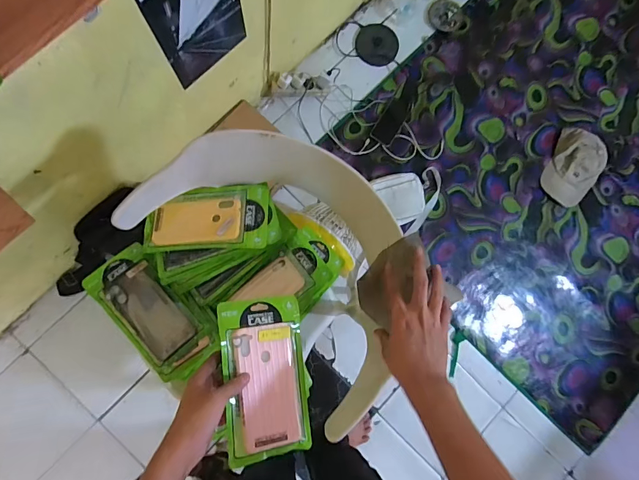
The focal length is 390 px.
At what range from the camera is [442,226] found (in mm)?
1284

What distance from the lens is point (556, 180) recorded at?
131.5 cm

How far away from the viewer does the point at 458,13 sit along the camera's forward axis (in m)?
1.329

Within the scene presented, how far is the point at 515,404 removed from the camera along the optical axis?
1.245 metres

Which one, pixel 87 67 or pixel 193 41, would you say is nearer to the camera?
pixel 87 67

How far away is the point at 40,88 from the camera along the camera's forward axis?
0.613 m

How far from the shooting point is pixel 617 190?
4.443 ft

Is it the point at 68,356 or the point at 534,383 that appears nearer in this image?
the point at 68,356

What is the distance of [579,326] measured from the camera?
50.84 inches

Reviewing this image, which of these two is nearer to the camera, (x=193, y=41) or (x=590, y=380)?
(x=193, y=41)

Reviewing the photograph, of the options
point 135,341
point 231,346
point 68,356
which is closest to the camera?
point 231,346

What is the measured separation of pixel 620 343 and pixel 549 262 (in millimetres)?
363

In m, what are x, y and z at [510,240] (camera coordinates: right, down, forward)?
(0.646, 0.003, 1.308)

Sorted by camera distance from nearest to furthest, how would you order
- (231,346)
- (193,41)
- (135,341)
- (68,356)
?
(231,346)
(135,341)
(193,41)
(68,356)

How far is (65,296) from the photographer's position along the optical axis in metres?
1.149

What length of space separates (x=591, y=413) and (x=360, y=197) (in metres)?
1.286

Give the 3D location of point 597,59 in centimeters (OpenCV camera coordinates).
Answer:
(97.9, -63.8, 136.1)

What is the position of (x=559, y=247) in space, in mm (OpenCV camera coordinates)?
(817, 26, 1316)

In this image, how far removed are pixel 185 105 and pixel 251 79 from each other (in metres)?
0.246

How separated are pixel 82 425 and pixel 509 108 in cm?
168.6

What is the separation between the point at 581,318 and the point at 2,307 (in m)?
1.741

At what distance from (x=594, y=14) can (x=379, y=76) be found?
0.849 m

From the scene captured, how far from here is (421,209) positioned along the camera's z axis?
1248 millimetres
